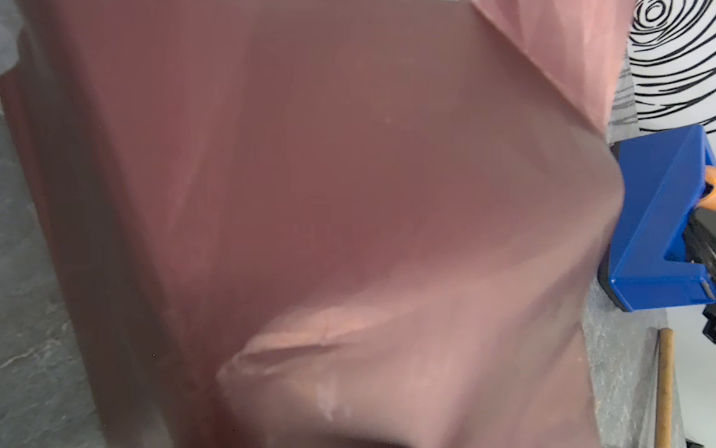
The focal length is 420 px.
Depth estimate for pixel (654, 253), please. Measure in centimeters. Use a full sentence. The depth of pixel (654, 253) is 40.8cm.
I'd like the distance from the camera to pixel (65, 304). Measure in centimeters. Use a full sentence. Seen from the camera, pixel (65, 304) lies at a depth of 10.9cm.
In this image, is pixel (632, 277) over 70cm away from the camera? nope
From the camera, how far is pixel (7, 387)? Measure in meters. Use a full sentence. The range from the camera to pixel (7, 387) is 0.097m.
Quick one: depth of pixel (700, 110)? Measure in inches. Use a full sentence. Measured from the camera, pixel (700, 110) is 23.1in away.
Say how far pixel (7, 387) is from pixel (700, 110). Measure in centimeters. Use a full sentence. Pixel (7, 387) and pixel (700, 110) are 71.4cm apart.
